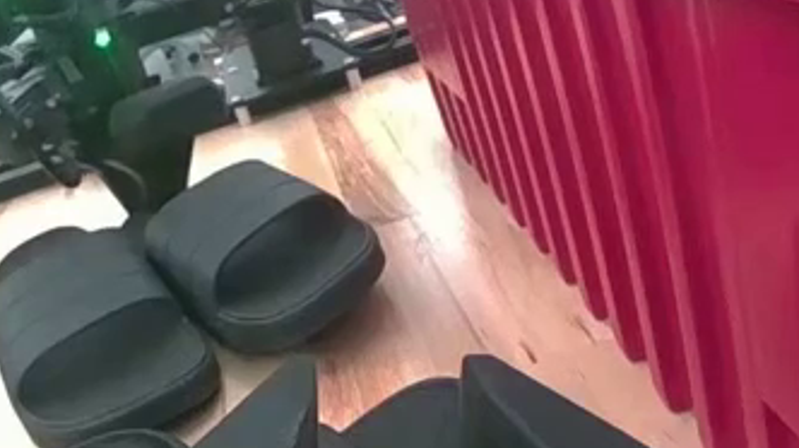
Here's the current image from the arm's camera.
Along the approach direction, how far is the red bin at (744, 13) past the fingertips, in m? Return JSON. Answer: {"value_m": 0.050}
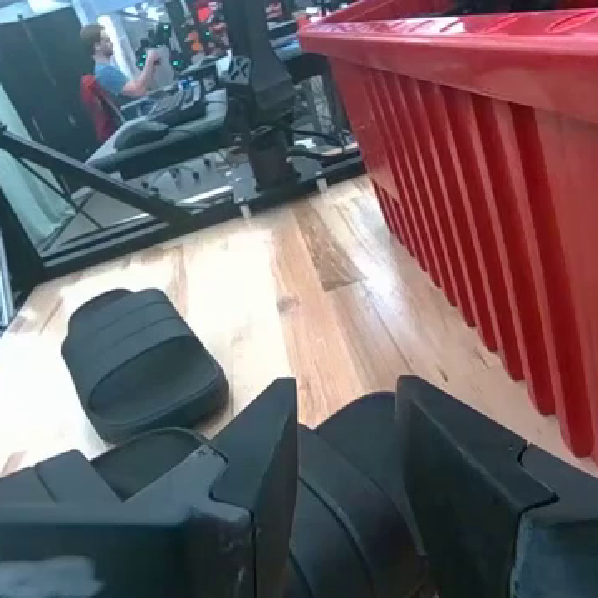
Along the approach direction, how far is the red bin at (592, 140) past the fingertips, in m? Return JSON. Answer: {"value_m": 0.047}
